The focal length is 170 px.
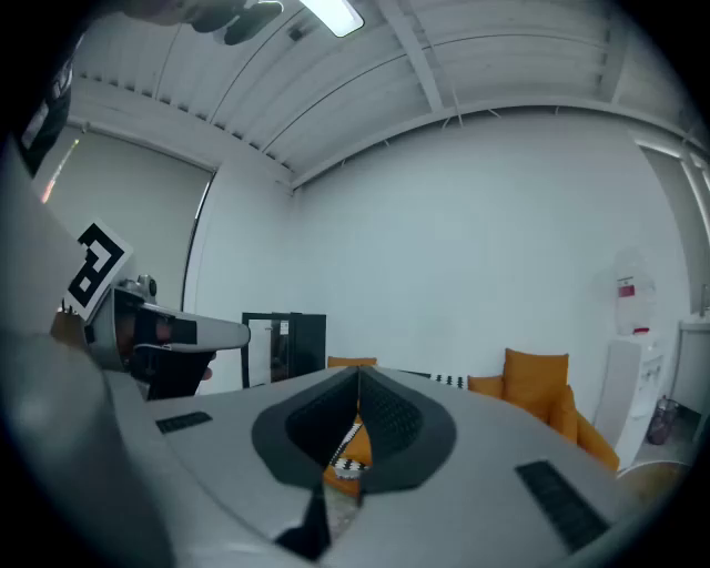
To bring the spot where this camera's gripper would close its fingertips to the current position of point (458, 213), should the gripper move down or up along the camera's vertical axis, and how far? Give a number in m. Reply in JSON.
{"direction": "up", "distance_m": 0.539}

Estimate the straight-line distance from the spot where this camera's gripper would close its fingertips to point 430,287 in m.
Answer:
1.050

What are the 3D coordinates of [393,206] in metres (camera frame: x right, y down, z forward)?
(0.285, -0.634, 1.265)

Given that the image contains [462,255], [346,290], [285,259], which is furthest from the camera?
[285,259]

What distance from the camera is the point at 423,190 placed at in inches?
44.90

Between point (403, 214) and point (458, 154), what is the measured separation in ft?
2.255

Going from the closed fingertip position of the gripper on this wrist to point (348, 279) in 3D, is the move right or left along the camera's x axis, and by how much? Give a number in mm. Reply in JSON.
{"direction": "left", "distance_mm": 69}

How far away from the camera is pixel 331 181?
1.747m

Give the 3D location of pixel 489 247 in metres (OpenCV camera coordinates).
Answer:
(0.808, -0.230, 0.861)

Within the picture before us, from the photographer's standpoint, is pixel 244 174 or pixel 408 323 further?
pixel 244 174

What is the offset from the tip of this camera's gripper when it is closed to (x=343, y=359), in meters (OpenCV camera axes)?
(-0.102, 0.510, 1.093)

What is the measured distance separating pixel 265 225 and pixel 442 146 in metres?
1.923

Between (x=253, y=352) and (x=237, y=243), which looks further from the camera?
(x=237, y=243)

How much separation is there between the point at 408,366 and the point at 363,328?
1.423 feet

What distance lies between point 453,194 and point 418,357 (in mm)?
1154

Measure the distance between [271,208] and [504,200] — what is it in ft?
7.320

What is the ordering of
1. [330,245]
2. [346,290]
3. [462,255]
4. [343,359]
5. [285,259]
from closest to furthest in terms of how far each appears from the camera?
[462,255] < [343,359] < [346,290] < [330,245] < [285,259]

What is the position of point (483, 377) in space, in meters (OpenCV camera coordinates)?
(0.668, 0.494, 0.705)

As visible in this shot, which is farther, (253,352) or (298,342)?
(298,342)

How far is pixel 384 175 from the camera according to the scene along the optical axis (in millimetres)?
1355

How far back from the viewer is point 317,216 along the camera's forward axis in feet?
5.788

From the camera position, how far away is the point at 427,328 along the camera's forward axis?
1.014 m

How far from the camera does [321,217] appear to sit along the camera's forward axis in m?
1.730

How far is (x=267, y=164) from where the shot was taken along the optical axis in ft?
5.429

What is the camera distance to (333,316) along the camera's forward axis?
1447mm

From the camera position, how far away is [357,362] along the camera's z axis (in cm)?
114.9

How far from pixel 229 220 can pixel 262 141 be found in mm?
1005
